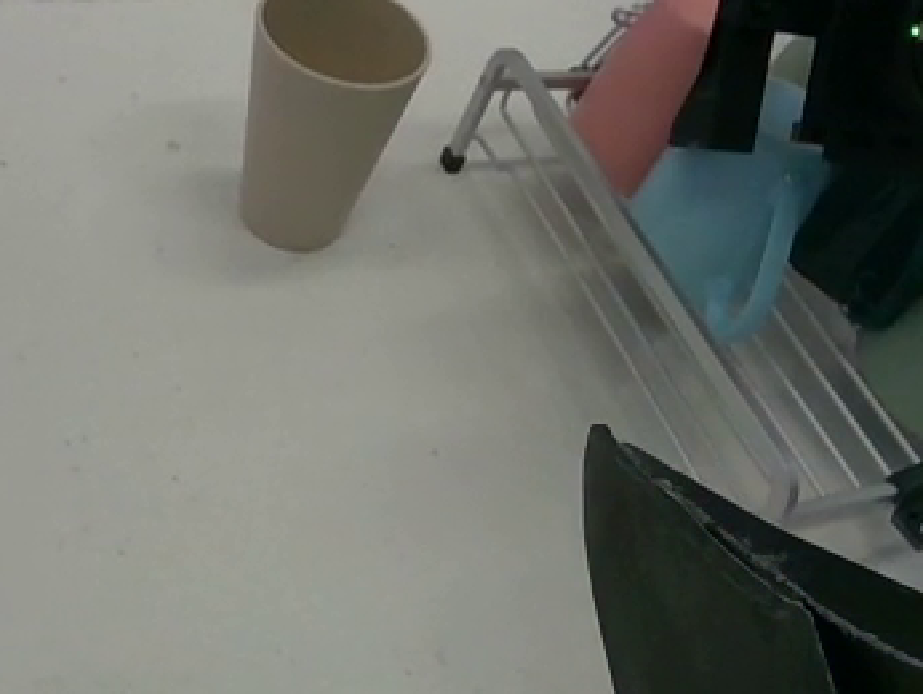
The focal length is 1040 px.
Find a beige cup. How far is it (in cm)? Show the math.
Position in the image: (340, 52)
Edge pixels: (250, 109), (396, 122)
Apparent span = √((396 - 250)² + (122 - 109)²) = 147 px
Physical span ≈ 7.2 cm
Depth = focal length × physical span / apparent span = 1040 × 7.2 / 147 = 50.9 cm
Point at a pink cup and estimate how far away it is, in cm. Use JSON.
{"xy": [628, 105], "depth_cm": 57.1}
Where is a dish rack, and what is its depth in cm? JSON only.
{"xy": [788, 479], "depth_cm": 43.7}
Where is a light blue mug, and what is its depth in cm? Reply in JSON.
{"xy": [718, 217], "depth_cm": 51.5}
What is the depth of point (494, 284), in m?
0.601
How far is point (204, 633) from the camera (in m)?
0.434
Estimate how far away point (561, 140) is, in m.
0.560
